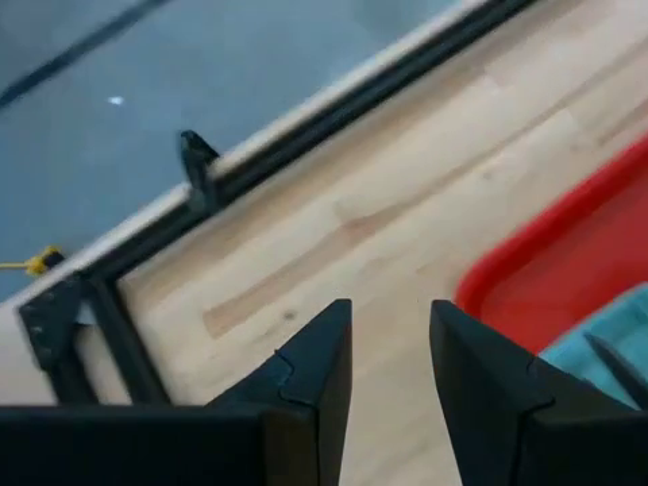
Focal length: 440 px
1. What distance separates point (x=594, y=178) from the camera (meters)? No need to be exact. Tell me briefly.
Approximately 0.31 m.
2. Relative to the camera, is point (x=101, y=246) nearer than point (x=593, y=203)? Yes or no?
No.
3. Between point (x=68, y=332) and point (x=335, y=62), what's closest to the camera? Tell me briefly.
Point (x=68, y=332), it seems.
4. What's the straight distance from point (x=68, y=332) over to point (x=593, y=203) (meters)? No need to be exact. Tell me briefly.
My estimate is 0.43 m.
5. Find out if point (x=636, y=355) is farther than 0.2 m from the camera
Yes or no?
Yes.
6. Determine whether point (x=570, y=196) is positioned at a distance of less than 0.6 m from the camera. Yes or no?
Yes.
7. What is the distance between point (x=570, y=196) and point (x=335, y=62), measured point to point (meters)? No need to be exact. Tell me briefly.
approx 1.29 m
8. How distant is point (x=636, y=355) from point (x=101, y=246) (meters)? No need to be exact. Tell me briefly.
Looks like 0.42 m.
